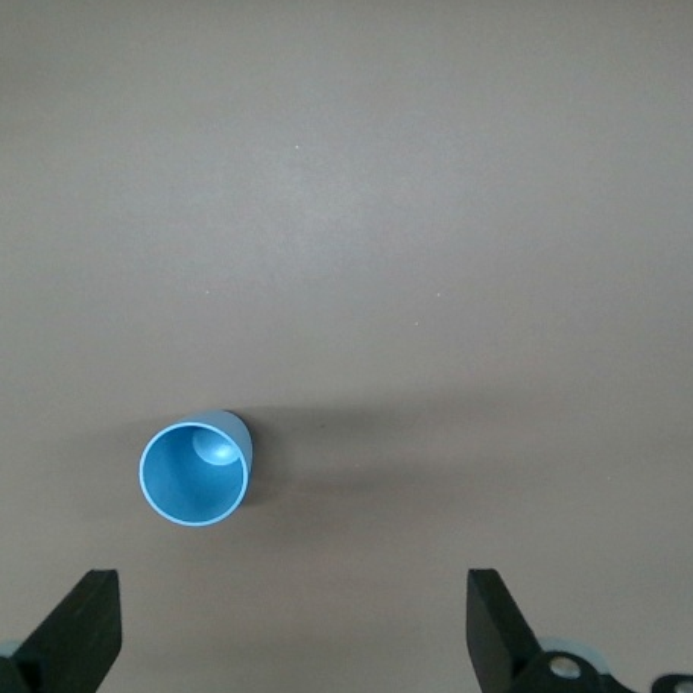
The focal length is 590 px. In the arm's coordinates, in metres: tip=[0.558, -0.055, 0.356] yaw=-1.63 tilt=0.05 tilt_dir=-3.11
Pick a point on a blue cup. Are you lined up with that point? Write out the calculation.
Blue cup: pixel (195, 465)
Going straight down, the gripper lands at: (319, 369)
Gap right in the picture ≈ -0.112 m
Gap up in the picture ≈ -0.079 m
Picture right, in the arm's axes = (cos(yaw), sin(yaw)) = (cos(-1.63), sin(-1.63)) = (-0.059, -0.998)
Picture up, in the arm's axes = (-sin(yaw), cos(yaw)) = (0.998, -0.059)
Move = gap right * picture right + gap up * picture up = -0.112 * (-0.059, -0.998) + (-0.079) * (0.998, -0.059) = (-0.072, 0.116) m
Target = tip + move = (0.558, -0.055) + (-0.072, 0.116) = (0.486, 0.061) m
Distance to move = sqrt((-0.072)^2 + 0.116^2) = 0.137 m
Lined up (within 0.02 m)? 0.137 >= 0.02, so no
